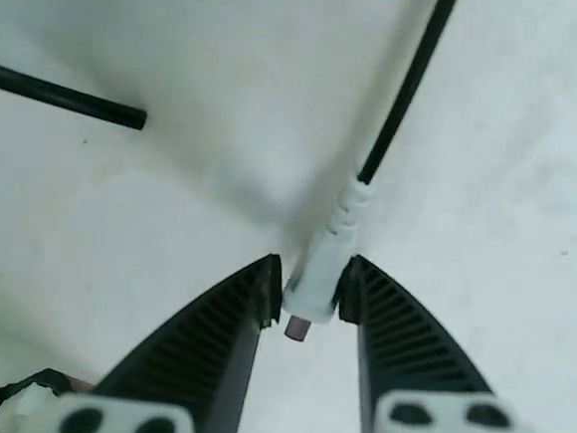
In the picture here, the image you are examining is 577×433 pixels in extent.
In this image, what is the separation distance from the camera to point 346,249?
0.400 feet

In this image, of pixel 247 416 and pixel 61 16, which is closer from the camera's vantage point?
pixel 61 16

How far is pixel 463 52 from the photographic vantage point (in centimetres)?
9.5

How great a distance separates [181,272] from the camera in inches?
6.26

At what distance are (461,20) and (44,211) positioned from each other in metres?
0.140

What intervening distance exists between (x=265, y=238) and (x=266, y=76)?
2.03 inches

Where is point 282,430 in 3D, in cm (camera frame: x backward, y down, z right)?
(-21.4, 10.1, -0.3)

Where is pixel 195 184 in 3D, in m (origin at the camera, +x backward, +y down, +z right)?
(-0.133, -0.009, -0.027)

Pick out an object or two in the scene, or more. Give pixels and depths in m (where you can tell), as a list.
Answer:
- white desk (518, 175): 0.108 m
- little metal prong (297, 326): 0.130 m
- small white two-prong plug (338, 230): 0.120 m
- thin black cord (409, 87)

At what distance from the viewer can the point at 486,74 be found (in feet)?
0.315

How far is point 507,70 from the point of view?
0.310ft

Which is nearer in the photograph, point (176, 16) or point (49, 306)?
point (176, 16)

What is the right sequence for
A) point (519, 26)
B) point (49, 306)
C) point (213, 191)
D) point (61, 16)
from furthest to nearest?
point (49, 306)
point (213, 191)
point (61, 16)
point (519, 26)

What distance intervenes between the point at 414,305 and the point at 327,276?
0.027 metres

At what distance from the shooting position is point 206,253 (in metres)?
0.150

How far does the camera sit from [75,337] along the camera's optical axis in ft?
0.668

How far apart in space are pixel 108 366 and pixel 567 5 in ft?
0.714

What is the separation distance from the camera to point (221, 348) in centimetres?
9.6
